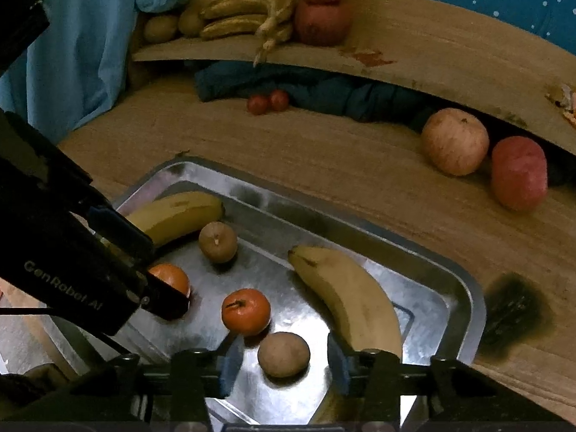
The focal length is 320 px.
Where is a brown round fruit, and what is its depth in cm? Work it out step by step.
Location: (284, 354)
Edge pixels: (257, 355), (310, 355)
Size in the image = 310 - 257 = 53 px
Physical size: about 2.9 cm
Depth = focal length * physical size / size in the image = 320 * 2.9 / 53 = 17.5 cm
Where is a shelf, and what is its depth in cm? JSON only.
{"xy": [431, 44], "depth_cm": 28.4}
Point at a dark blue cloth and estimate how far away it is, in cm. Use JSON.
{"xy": [324, 89], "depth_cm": 31.4}
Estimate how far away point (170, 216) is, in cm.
22.6
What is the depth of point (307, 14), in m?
0.271
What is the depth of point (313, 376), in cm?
18.0
